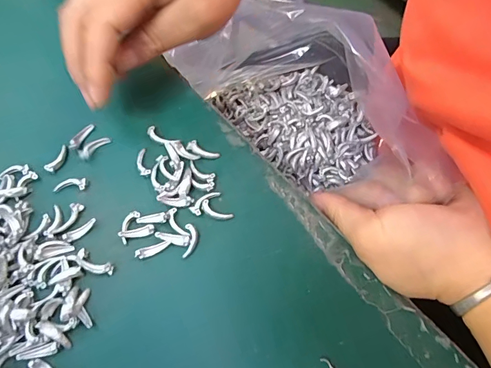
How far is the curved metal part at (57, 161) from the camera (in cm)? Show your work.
Edges: (67, 145), (44, 170)
True size ~ 2.1 cm
Apparent size = sqrt((67 - 44)**2 + (170 - 145)**2) = 34 px
Focal length ~ 390 px
Distance from the camera = focal length * true size / apparent size = 390 * 2.1 / 34 = 24.1 cm
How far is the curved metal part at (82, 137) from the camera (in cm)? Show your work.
Edges: (69, 149), (94, 125)
True size ~ 2.2 cm
Apparent size = sqrt((94 - 69)**2 + (149 - 125)**2) = 35 px
Distance from the camera = focal length * true size / apparent size = 390 * 2.2 / 35 = 24.5 cm
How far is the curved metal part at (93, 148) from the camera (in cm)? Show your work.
Edges: (80, 158), (107, 137)
True size ~ 2.2 cm
Apparent size = sqrt((107 - 80)**2 + (158 - 137)**2) = 34 px
Distance from the camera = focal length * true size / apparent size = 390 * 2.2 / 34 = 25.2 cm
